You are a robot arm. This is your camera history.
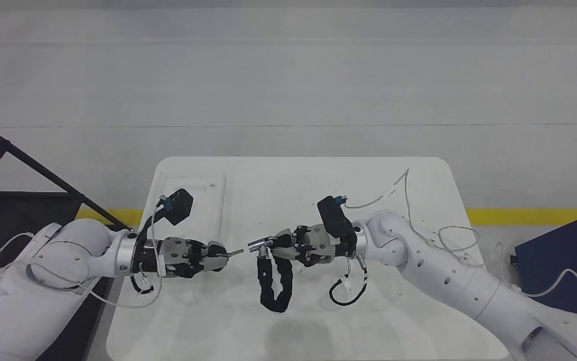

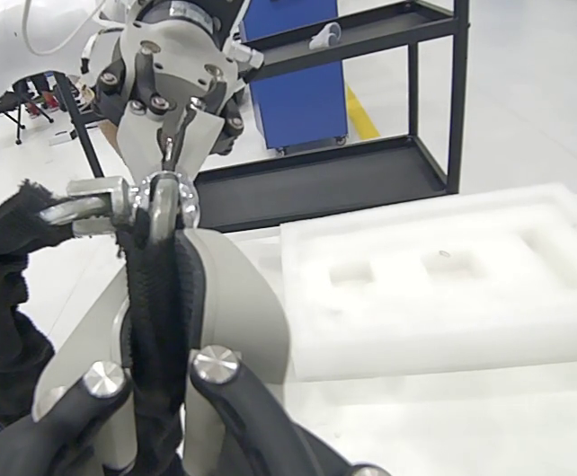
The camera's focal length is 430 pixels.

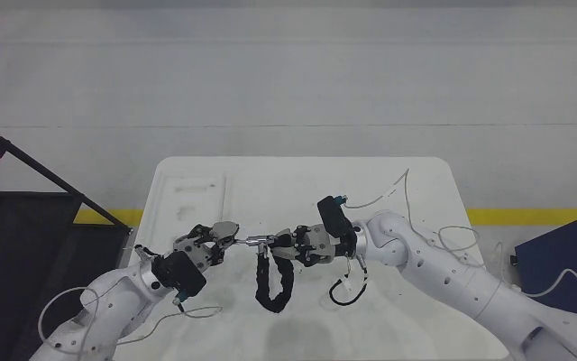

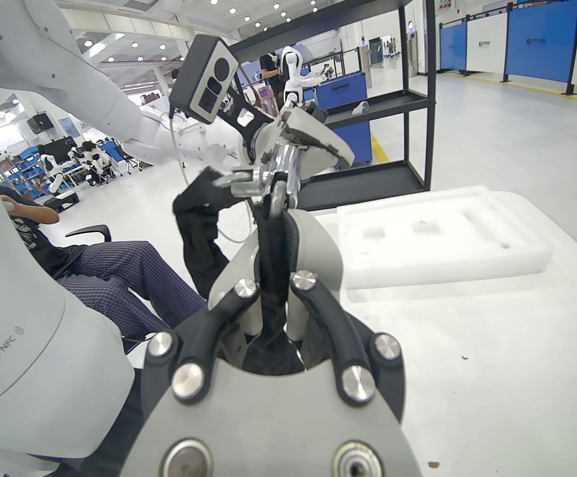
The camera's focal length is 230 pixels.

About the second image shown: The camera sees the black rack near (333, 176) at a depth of 1.103 meters.
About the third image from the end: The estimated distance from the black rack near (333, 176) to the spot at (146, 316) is 1.024 meters.
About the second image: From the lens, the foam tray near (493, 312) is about 0.393 meters away.
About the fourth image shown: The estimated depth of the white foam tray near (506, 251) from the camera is 0.320 meters.
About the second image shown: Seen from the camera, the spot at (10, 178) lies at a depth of 2.721 meters.
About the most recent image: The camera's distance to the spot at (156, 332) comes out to 0.828 meters.
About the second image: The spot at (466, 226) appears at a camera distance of 0.498 meters.
